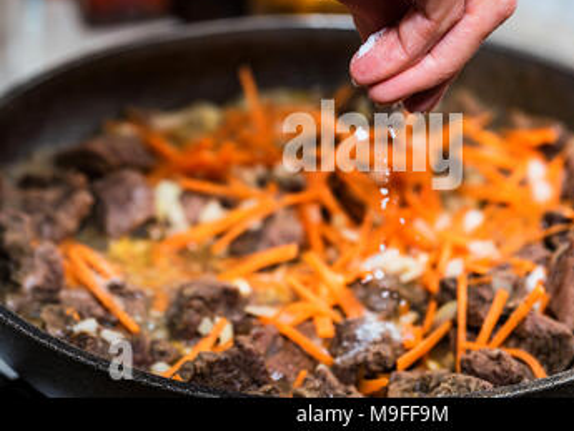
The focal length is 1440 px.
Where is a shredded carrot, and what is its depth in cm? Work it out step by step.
Position in the image: (461, 317)
Opposite edges: (458, 371), (463, 272)
Size in the image = sqrt((463 - 458)**2 + (371 - 272)**2) = 99 px
Actual size ~ 3.7 cm
Depth = focal length * actual size / size in the image = 1440 * 3.7 / 99 = 53.8 cm
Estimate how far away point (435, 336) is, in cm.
52.6
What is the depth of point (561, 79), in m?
0.671
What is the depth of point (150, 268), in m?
0.580
